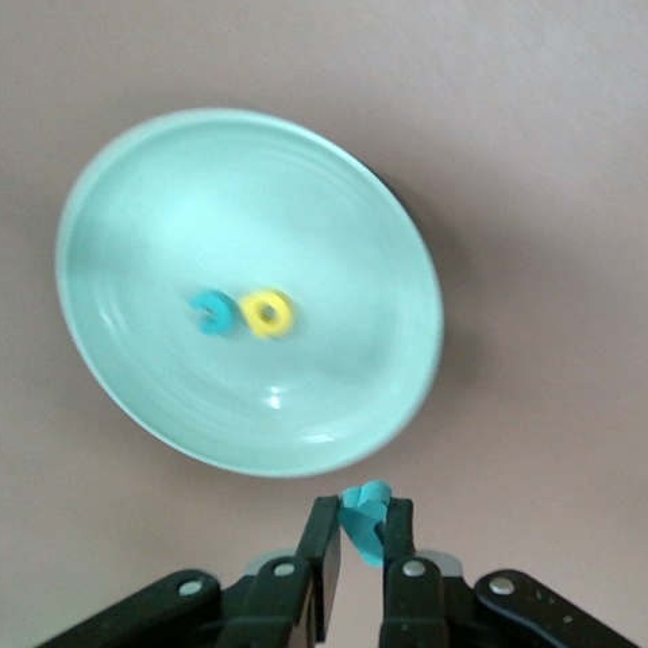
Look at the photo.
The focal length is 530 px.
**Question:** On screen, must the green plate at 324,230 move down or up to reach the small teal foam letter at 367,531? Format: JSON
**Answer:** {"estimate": "down"}

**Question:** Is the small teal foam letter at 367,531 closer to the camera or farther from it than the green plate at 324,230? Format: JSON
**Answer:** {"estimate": "closer"}

